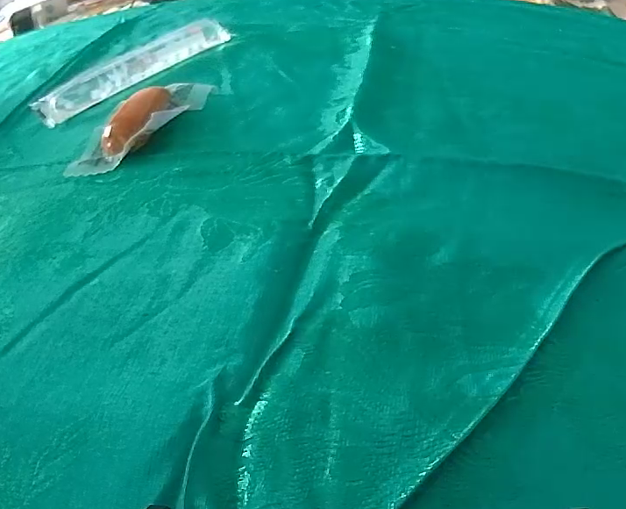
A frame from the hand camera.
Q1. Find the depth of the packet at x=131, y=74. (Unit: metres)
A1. 0.322 m

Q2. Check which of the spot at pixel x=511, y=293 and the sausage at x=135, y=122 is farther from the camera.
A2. The sausage at x=135, y=122

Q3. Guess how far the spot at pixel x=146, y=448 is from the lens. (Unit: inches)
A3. 5.0 in

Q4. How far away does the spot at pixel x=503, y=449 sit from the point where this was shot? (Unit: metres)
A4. 0.118 m

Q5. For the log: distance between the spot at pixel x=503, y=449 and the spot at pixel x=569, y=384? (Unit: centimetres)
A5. 2.9 cm

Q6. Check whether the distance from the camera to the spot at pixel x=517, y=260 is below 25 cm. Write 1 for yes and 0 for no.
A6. 1

